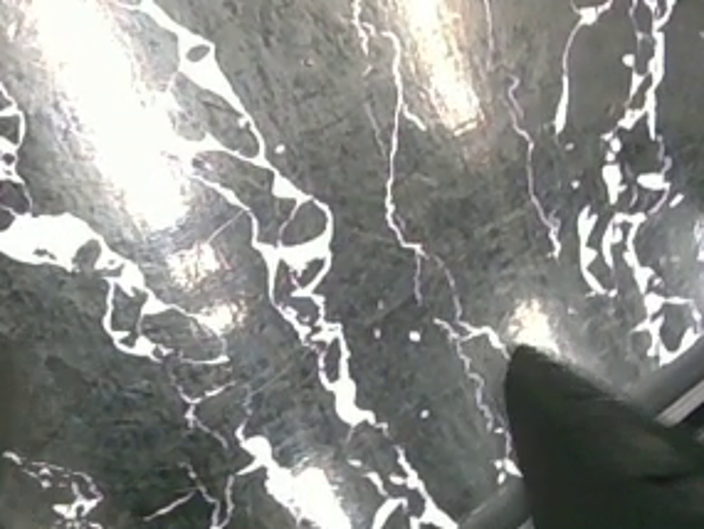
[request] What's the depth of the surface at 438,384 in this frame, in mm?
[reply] 334mm.
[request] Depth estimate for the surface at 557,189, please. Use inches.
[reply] 13in.
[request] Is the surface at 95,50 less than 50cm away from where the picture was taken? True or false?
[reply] True.
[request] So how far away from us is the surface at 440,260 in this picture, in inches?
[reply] 13in.
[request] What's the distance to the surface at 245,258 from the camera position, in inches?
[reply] 11in.
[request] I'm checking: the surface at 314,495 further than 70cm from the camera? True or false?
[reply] False.
